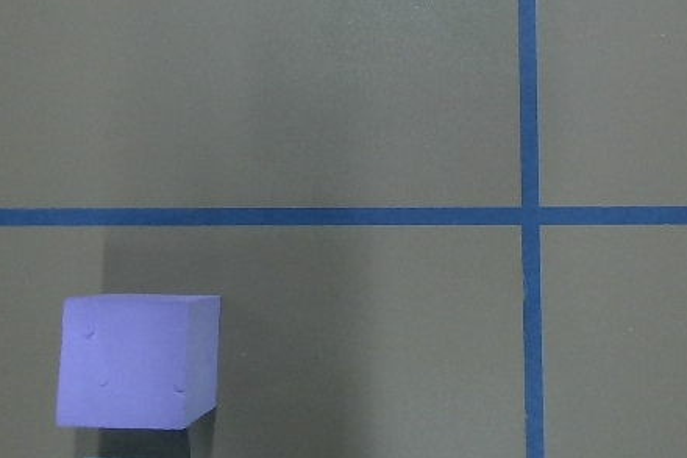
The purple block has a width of 3.1 inches.
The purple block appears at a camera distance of 13.5 inches.
